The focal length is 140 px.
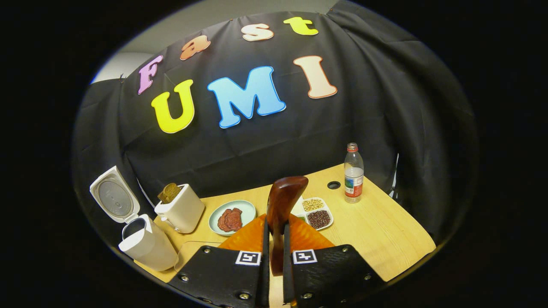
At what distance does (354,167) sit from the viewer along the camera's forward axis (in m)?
0.349

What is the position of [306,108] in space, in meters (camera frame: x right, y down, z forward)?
(0.163, -0.273, 0.635)

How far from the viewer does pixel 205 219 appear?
19.68 inches

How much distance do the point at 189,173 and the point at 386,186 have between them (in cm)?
123.7

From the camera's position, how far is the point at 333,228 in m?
0.327

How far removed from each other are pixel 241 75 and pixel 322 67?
0.436 meters

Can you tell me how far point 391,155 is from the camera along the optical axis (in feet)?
1.842

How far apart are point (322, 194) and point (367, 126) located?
0.495 metres

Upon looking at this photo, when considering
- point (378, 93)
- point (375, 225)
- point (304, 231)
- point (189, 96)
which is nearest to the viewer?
point (304, 231)

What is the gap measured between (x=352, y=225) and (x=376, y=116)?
0.624m

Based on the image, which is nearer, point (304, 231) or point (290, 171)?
point (304, 231)

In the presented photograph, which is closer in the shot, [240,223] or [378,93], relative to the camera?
[240,223]

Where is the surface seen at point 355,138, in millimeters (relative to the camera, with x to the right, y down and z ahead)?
(465, -115, 685)

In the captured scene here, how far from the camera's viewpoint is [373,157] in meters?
0.639

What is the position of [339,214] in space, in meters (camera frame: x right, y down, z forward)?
(0.212, 0.214, 0.371)

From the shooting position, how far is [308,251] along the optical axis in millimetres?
64

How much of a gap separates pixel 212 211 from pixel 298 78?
32.42 inches

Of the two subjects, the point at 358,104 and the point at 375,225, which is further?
the point at 358,104

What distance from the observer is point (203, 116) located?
636 millimetres

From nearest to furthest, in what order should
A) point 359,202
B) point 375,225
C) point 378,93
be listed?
point 375,225 < point 359,202 < point 378,93

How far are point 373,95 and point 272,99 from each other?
0.554 m

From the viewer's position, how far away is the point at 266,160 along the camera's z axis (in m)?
0.721

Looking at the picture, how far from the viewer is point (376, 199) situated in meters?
0.359
